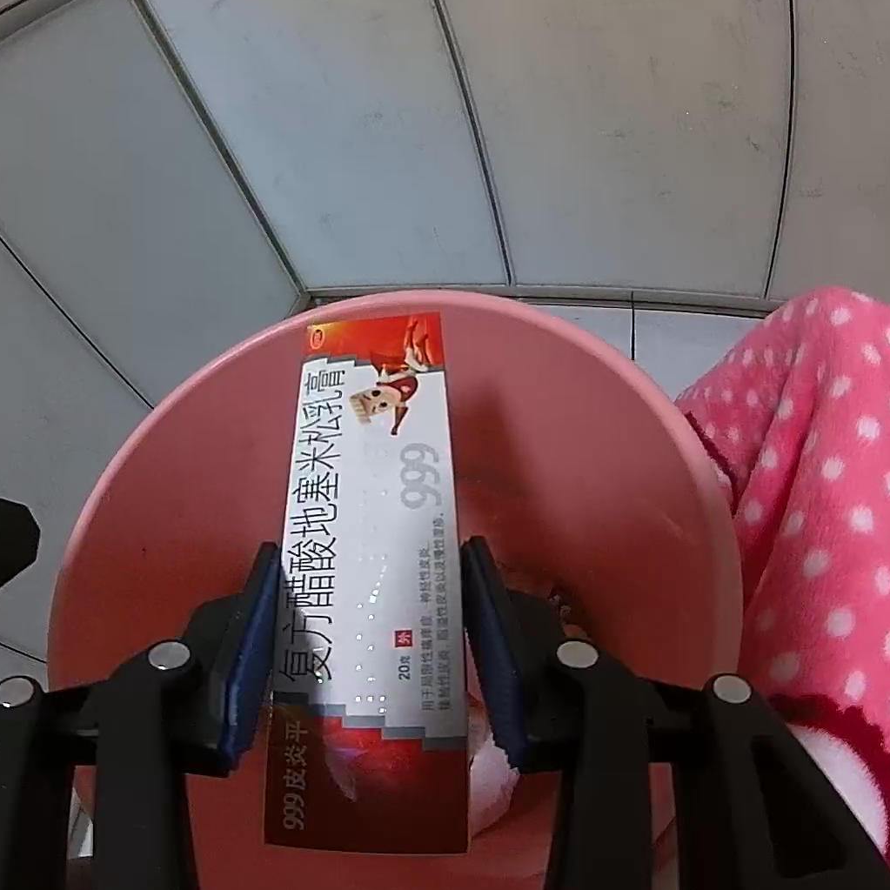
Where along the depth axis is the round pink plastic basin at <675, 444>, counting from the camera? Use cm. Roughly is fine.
Approximately 13 centimeters.

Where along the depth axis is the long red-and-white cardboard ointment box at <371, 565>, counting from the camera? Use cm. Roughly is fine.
Approximately 11 centimeters.

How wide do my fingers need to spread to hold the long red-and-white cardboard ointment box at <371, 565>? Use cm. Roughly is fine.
Approximately 4 centimeters.

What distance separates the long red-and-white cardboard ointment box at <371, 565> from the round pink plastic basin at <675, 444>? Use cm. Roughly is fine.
Approximately 9 centimeters.

